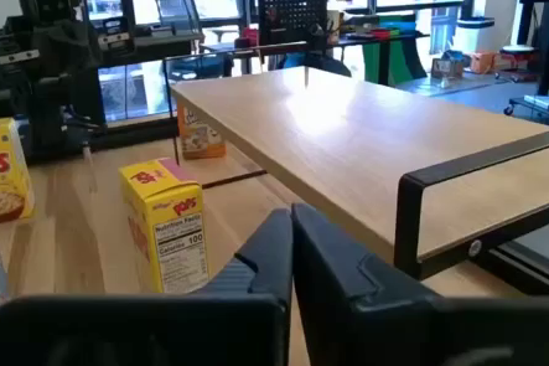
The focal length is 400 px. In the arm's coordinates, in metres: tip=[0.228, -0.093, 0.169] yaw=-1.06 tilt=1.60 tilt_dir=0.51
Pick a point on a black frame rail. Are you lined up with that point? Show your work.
Black frame rail: at (446, 171)
Going straight down, the gripper lands at: (293, 327)
Offset right in the picture ~ 0.060 m
Offset up in the picture ~ 0.040 m
Picture right, in the arm's axes = (cos(yaw), sin(yaw)) = (cos(-1.06), sin(-1.06)) = (0.489, -0.872)
Picture up, in the arm's axes = (-sin(yaw), cos(yaw)) = (0.872, 0.489)
Move = offset right * picture right + offset up * picture up = 0.060 * (0.489, -0.872) + 0.040 * (0.872, 0.489) = (0.064, -0.033) m
Goal = tip + move = (0.228, -0.093) + (0.064, -0.033) = (0.292, -0.126) m
Length of the move = sqrt(0.064**2 + (-0.033)**2) = 0.072 m
Lined up (within 0.02 m)? 0.072 >= 0.02, so no
